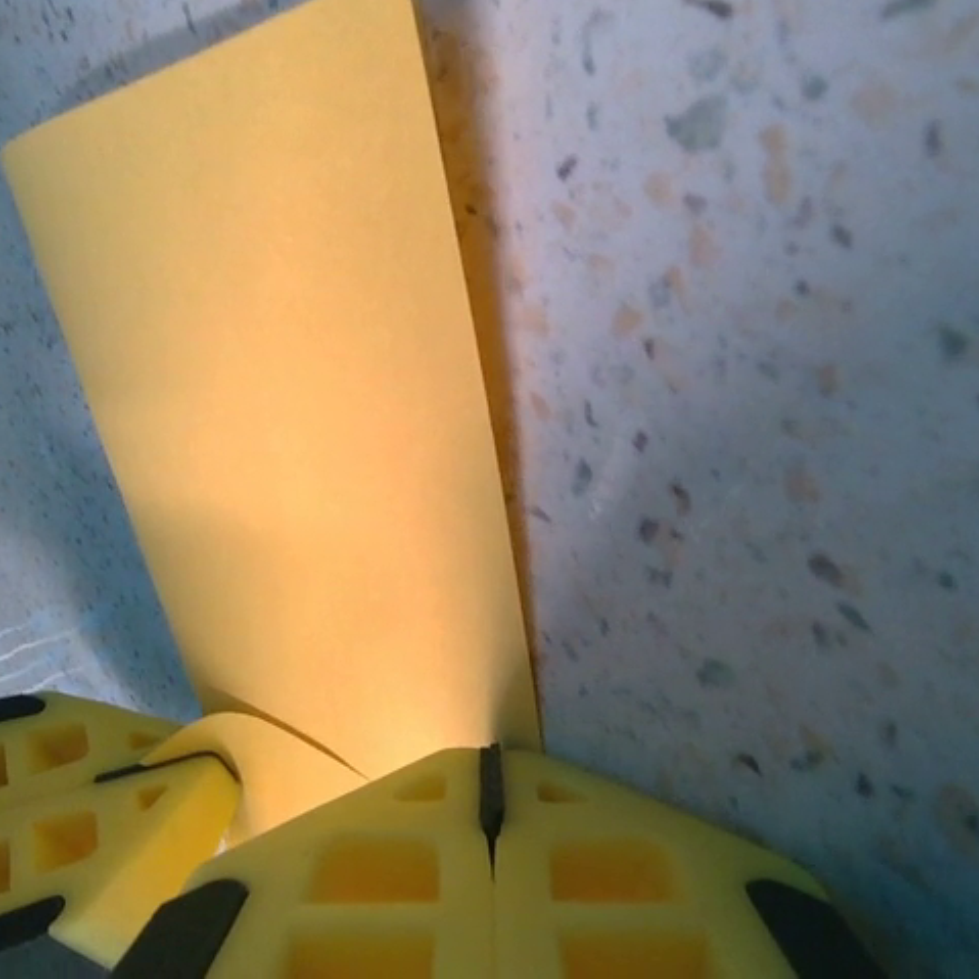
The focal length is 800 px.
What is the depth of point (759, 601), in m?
0.063
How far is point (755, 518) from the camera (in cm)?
6.1
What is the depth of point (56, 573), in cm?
22.9
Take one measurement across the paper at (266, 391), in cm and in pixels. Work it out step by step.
True size ~ 9.7 cm
Edge pixels: (202, 54), (335, 754)
Size in pixels = sqrt((335 - 202)**2 + (754 - 54)**2) = 713 px
